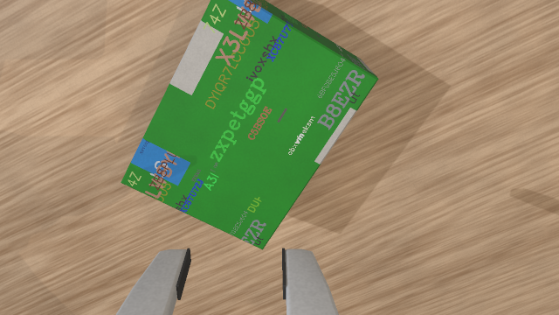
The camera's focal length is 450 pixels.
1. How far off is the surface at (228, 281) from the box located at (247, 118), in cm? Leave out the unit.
13.8
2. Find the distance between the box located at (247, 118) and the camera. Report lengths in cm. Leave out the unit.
20.5
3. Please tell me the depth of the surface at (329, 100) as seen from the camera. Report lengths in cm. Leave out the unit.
20.2
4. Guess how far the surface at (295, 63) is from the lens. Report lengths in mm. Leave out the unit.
195
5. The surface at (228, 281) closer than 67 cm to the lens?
yes
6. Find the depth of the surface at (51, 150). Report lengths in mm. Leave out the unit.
257
